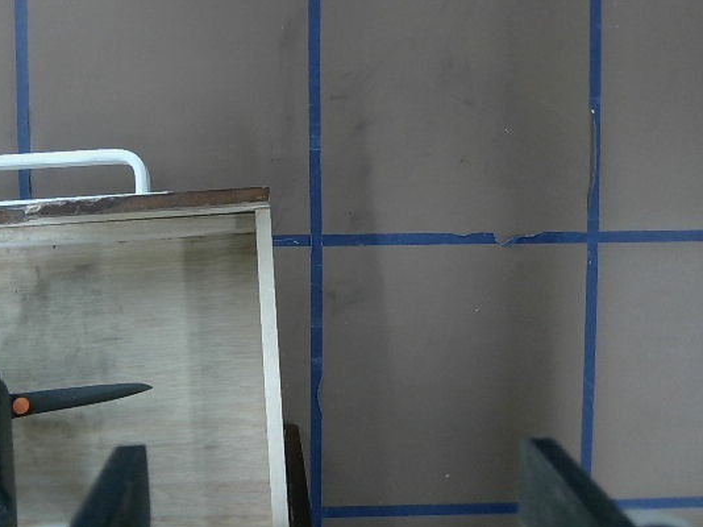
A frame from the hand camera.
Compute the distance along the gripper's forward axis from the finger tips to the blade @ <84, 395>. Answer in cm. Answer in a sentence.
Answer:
Measured along the approach axis, the fingertips are short of the blade @ <84, 395> by 21.7 centimeters.
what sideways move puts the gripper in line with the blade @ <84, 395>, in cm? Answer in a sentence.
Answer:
The left-right offset of the blade @ <84, 395> with respect to the end effector is 14.0 centimeters left.
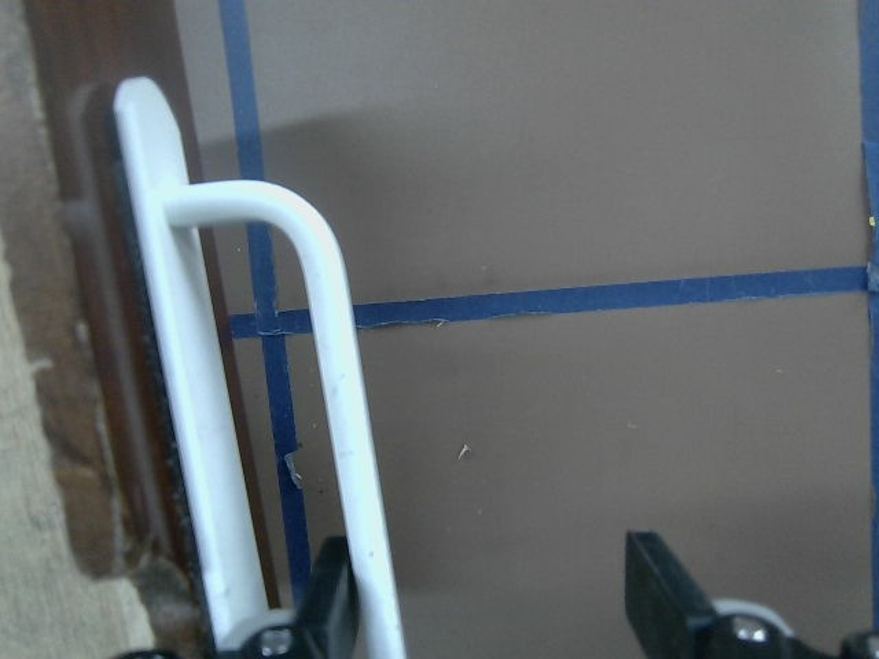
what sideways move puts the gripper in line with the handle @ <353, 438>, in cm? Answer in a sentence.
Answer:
The left-right offset of the handle @ <353, 438> with respect to the end effector is 3.0 centimeters left.
